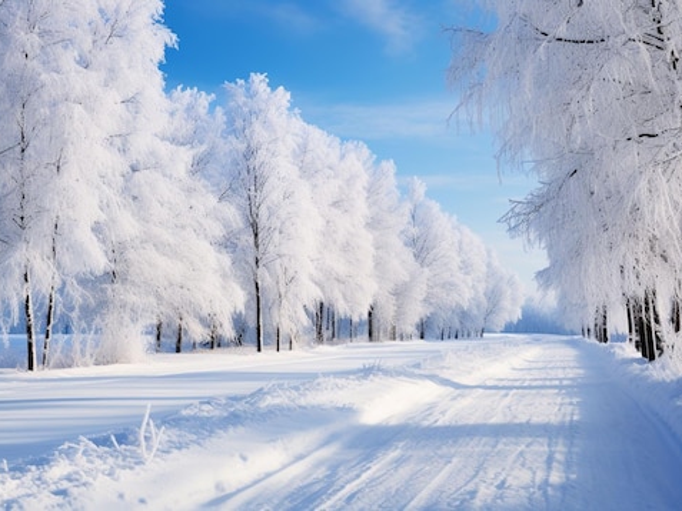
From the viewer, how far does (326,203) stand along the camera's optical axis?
1262 inches

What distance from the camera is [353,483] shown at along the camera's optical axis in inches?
187

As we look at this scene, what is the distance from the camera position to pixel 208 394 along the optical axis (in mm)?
10169

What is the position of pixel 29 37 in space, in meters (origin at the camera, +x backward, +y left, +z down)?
(-13.51, 7.59, -5.31)

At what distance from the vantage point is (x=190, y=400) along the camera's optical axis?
9.41m

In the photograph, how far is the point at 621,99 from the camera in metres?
6.77

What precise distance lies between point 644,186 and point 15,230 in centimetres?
1384

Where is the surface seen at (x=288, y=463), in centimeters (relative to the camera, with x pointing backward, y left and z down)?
(-554, 53, 209)

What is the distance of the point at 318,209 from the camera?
1215 inches

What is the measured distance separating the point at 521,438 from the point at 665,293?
8.90 m

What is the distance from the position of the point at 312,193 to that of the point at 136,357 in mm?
15805

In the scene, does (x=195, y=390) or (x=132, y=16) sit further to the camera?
(x=132, y=16)

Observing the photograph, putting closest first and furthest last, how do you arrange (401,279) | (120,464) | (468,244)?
(120,464), (401,279), (468,244)

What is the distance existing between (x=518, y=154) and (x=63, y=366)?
14.1m

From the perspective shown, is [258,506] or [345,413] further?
[345,413]

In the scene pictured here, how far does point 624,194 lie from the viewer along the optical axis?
25.8 ft

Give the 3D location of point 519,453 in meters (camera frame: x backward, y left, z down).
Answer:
(-5.70, -1.86, 2.06)

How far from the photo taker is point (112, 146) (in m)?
16.5

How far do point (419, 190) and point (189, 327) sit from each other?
99.9ft

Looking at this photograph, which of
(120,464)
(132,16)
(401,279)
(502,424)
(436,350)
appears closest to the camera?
(120,464)

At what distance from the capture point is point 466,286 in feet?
184

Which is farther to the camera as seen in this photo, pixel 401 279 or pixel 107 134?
pixel 401 279

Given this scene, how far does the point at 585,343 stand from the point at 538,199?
38.5 meters
